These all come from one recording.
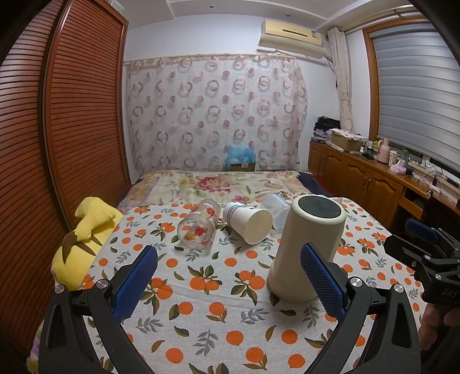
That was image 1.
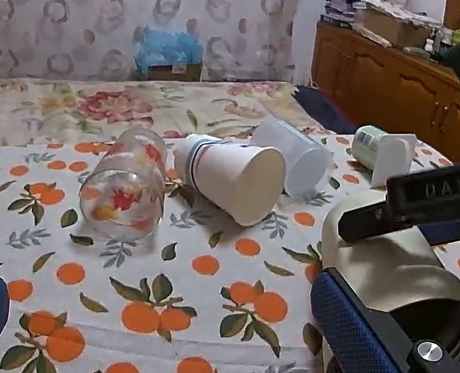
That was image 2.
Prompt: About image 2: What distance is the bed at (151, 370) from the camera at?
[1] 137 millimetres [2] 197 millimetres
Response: [2]

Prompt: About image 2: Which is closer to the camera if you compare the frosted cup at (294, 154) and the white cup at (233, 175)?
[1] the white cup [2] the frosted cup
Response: [1]

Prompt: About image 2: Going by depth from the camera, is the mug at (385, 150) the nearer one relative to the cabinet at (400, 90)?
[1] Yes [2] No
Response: [1]

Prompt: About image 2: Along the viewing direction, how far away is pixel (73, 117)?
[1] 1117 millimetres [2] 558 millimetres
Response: [1]

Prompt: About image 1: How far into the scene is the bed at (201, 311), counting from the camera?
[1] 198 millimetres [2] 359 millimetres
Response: [1]

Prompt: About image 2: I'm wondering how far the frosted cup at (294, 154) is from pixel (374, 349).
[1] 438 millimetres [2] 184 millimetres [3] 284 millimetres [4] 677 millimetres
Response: [3]

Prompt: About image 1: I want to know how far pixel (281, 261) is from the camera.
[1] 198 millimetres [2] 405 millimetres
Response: [1]

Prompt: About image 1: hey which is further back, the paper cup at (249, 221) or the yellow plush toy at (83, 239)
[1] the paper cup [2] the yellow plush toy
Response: [2]

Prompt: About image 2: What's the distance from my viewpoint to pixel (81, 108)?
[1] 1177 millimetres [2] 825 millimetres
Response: [1]

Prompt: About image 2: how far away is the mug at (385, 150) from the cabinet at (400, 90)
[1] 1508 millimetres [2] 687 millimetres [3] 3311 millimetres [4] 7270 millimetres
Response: [1]

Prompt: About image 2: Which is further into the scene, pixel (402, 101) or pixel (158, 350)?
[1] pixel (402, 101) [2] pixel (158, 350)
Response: [1]

